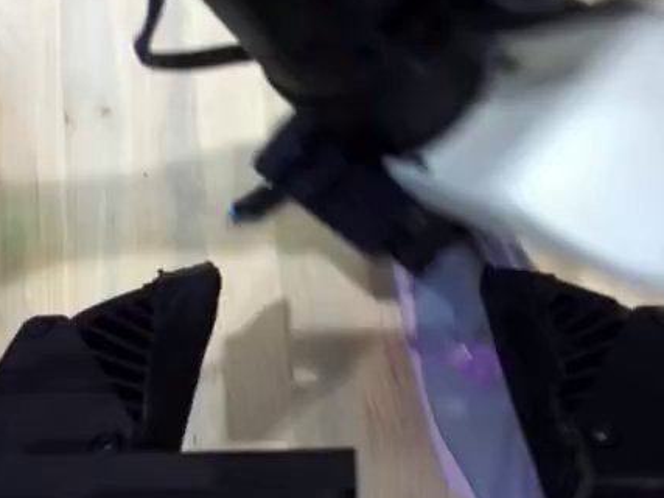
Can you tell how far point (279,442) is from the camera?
364 mm, roughly.

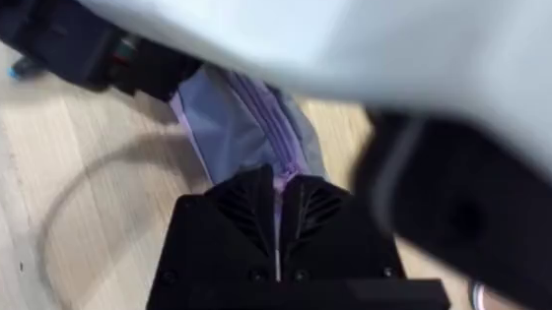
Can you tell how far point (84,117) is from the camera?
291 mm, roughly.

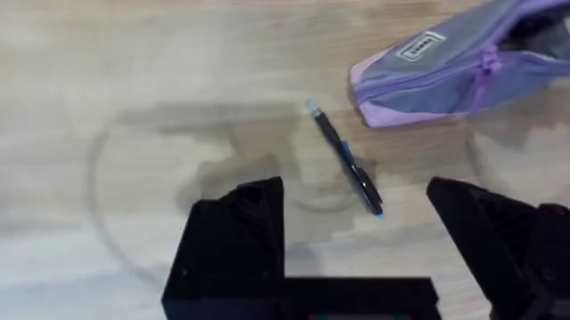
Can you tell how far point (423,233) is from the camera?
374 mm, roughly.

